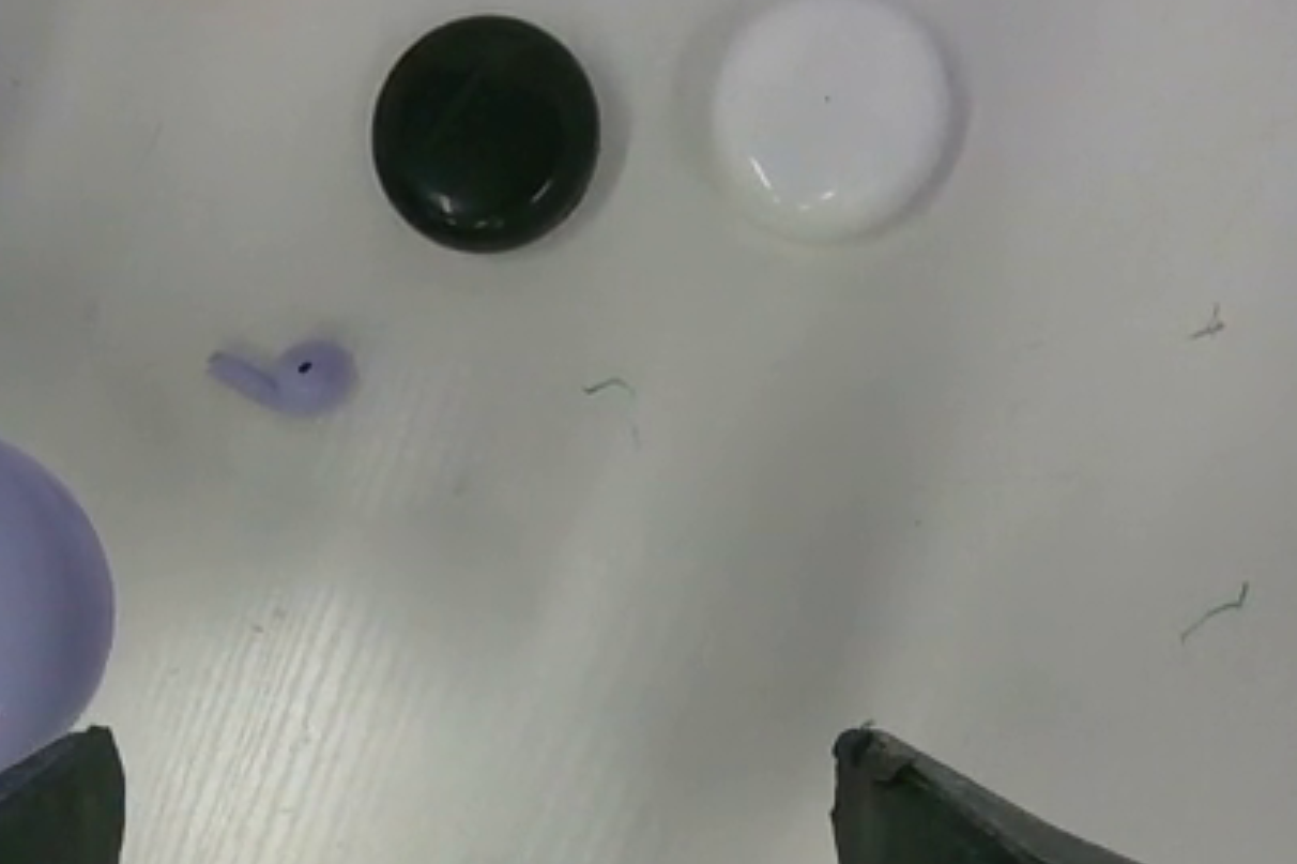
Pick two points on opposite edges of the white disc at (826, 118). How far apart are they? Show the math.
True size ≈ 4.7 cm
Edge pixels: (714, 118), (951, 118)
Size in pixels = 951 - 714 = 237 px
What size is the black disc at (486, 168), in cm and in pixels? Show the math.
True size ≈ 4.8 cm
Edge pixels: (486, 17), (486, 252)
Size in pixels = 252 - 17 = 235 px
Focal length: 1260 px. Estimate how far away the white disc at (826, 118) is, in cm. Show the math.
Distance = focal length × true size / size in pixels = 1260 × 4.7 / 237 = 25.0 cm
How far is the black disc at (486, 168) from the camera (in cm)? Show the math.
Distance = focal length × true size / size in pixels = 1260 × 4.8 / 235 = 25.7 cm
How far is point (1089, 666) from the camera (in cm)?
26.3
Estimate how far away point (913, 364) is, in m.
0.266
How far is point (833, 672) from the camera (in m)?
0.272
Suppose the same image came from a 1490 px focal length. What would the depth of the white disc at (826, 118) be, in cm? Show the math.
Distance = focal length × true size / size in pixels = 1490 × 4.7 / 237 = 29.5 cm
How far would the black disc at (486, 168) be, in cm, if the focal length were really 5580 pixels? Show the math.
Distance = focal length × true size / size in pixels = 5580 × 4.8 / 235 = 114.0 cm
